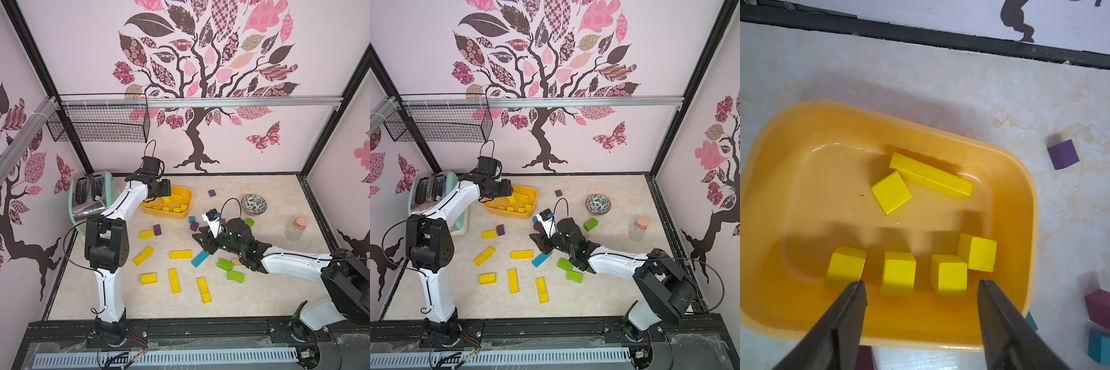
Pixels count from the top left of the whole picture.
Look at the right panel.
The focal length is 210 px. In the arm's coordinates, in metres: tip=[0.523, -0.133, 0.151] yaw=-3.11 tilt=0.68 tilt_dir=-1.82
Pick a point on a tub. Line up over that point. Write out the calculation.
Tub: pixel (749, 199)
Going straight down, the gripper lands at: (895, 253)
Offset right in the image ≈ -0.112 m
Offset up in the image ≈ 0.046 m
Image right, in the arm's axes = (cos(yaw), sin(yaw)) = (cos(-3.11), sin(-3.11)) = (-1.000, -0.032)
Image up, in the arm's axes = (-sin(yaw), cos(yaw)) = (0.032, -1.000)
Move = offset right × image right + offset up × image up = -0.112 × (-1.000, -0.032) + 0.046 × (0.032, -1.000) = (0.113, -0.042) m
Target = tip + move = (0.523, -0.133) + (0.113, -0.042) = (0.636, -0.175) m
Length of the move = √(0.113² + (-0.042)²) = 0.121 m
Already lined up (within 0.02 m)? 0.121 ≥ 0.02, so no
